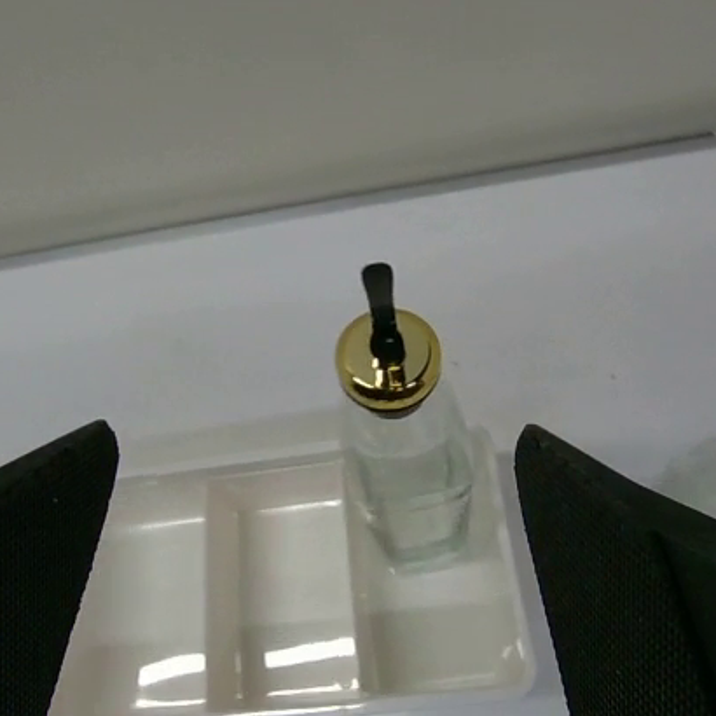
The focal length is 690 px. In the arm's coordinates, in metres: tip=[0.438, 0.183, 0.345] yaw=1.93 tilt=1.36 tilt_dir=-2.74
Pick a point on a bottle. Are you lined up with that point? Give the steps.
Bottle: pixel (404, 433)
Going straight down, the gripper lands at: (443, 614)
Offset right in the picture ~ 0.007 m (measured parallel to the ground, though from here the point appears left of the landing spot)
Offset up in the picture ~ 0.040 m
Picture right, in the arm's axes = (cos(yaw), sin(yaw)) = (cos(1.93), sin(1.93)) = (-0.352, 0.936)
Picture up, in the arm's axes = (-sin(yaw), cos(yaw)) = (-0.936, -0.352)
Move = offset right * picture right + offset up * picture up = 0.007 * (-0.352, 0.936) + 0.040 * (-0.936, -0.352) = (-0.040, -0.008) m
New position = tip + move = (0.438, 0.183) + (-0.040, -0.008) = (0.398, 0.175) m
Length of the move = sqrt((-0.040)**2 + (-0.008)**2) = 0.041 m
Lined up (within 0.02 m)? 0.041 >= 0.02, so no
